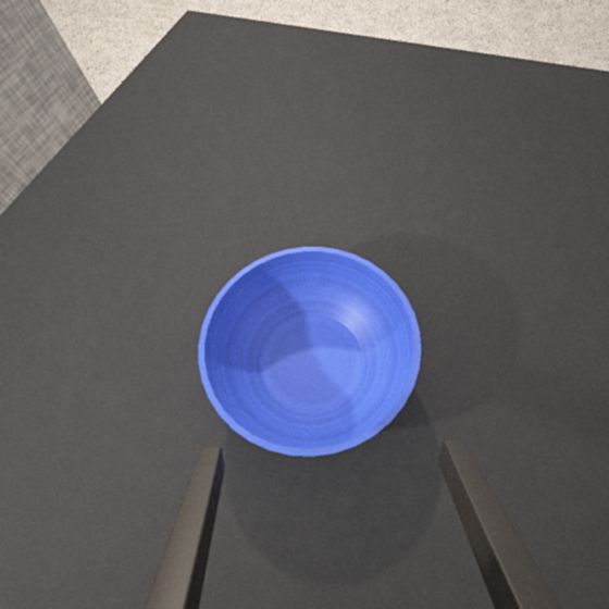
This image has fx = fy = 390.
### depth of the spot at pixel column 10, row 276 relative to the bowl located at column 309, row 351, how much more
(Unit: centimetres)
4.6

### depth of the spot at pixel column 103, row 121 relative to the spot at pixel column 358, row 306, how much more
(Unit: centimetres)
11.7

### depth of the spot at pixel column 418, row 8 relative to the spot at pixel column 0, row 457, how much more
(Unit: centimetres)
147.3

